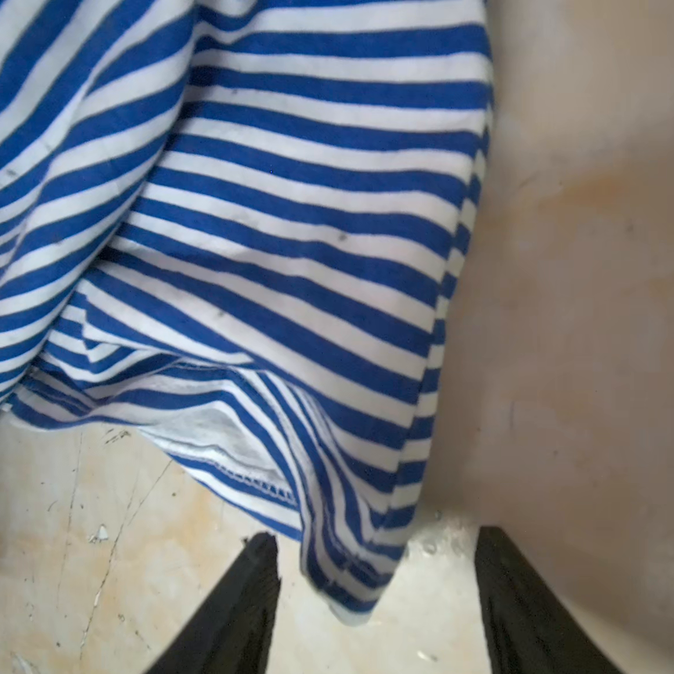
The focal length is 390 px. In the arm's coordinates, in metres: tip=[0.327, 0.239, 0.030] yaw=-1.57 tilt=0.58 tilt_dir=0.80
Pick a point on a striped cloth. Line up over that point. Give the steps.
Striped cloth: pixel (143, 211)
Going straight down, the gripper lands at: (394, 531)
Offset right in the image ≈ -0.066 m
Offset up in the image ≈ 0.083 m
Image right, in the arm's axes = (cos(yaw), sin(yaw)) = (cos(-1.57), sin(-1.57)) = (0.001, -1.000)
Image up, in the arm's axes = (-sin(yaw), cos(yaw)) = (1.000, 0.001)
Move = offset right × image right + offset up × image up = -0.066 × (0.001, -1.000) + 0.083 × (1.000, 0.001) = (0.083, 0.066) m
Goal = tip + move = (0.327, 0.239) + (0.083, 0.066) = (0.410, 0.305) m
Distance to move = √(0.083² + 0.066²) = 0.106 m
Lined up already (within 0.02 m)? 0.106 ≥ 0.02, so no
